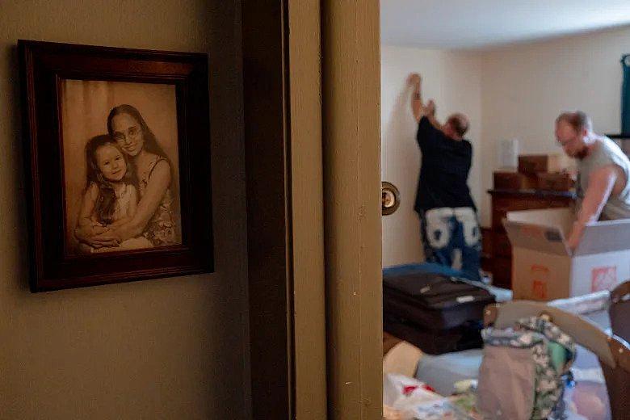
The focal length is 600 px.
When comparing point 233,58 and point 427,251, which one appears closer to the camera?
point 233,58

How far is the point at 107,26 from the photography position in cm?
68

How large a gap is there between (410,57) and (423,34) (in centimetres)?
66

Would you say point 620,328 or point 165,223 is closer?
point 165,223

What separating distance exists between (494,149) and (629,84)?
1.61 metres

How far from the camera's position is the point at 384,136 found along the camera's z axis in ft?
18.5

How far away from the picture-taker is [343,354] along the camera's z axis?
0.66 metres

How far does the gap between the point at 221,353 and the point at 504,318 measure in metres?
1.51

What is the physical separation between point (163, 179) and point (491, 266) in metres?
5.43

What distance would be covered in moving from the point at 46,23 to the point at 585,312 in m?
2.43

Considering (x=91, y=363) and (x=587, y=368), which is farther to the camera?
(x=587, y=368)

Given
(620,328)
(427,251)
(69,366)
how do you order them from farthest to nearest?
(427,251), (620,328), (69,366)

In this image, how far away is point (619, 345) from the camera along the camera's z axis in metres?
1.69

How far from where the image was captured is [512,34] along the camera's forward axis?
5191 mm

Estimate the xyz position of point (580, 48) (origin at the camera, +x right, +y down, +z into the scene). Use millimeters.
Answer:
(2299, -1396, 5215)

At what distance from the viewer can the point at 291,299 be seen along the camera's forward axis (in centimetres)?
64

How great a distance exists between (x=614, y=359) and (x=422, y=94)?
14.3 ft

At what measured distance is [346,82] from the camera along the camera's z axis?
2.10ft

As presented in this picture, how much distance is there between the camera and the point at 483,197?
20.5 ft

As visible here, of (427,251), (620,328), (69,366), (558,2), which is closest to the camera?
(69,366)

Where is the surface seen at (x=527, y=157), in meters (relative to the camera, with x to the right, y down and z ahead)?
(1.88, -0.47, 5.33)

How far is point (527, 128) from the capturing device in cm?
577

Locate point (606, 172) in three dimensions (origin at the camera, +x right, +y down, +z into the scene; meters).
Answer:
(1.50, -0.19, 3.10)
